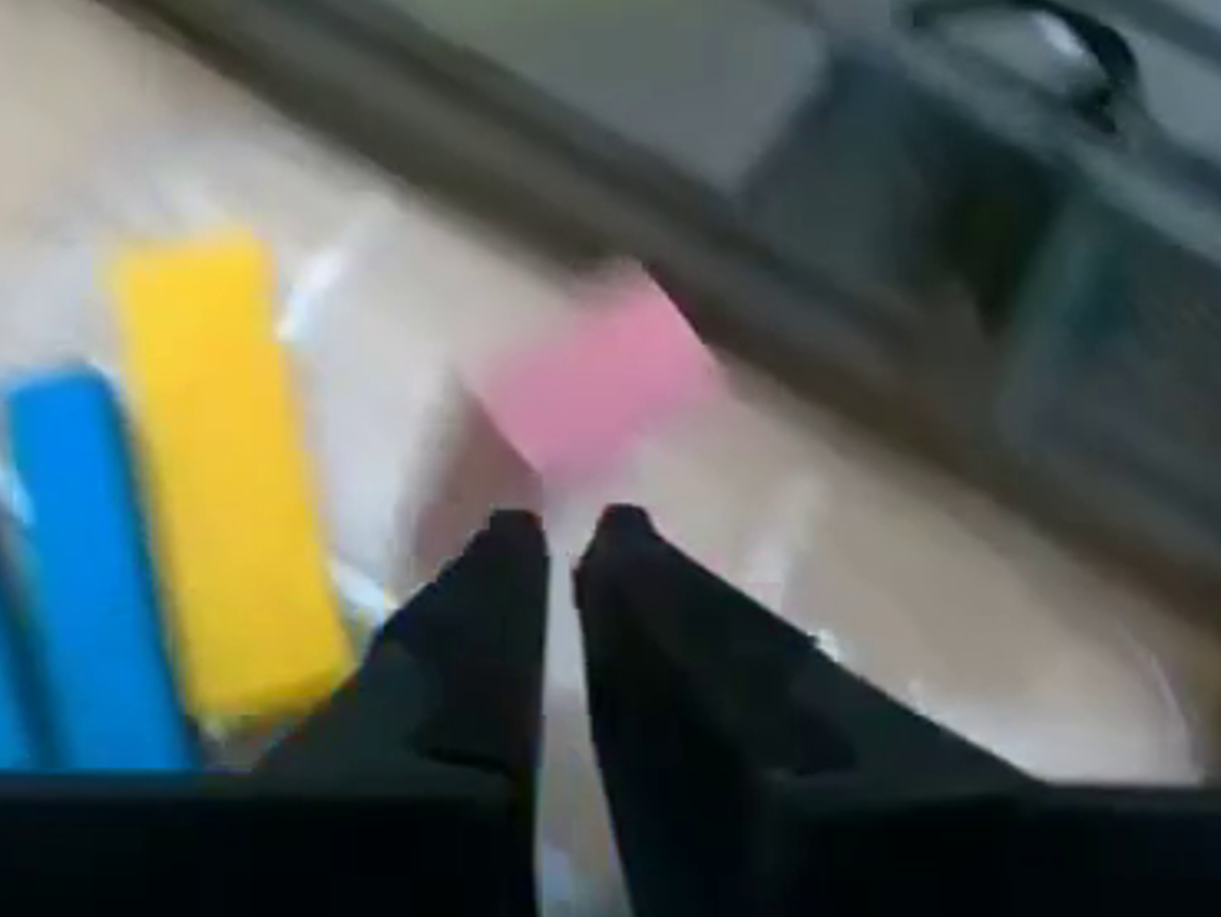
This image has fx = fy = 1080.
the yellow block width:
2.5 centimetres.
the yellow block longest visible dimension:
7.5 centimetres.
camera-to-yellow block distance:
16.8 centimetres.
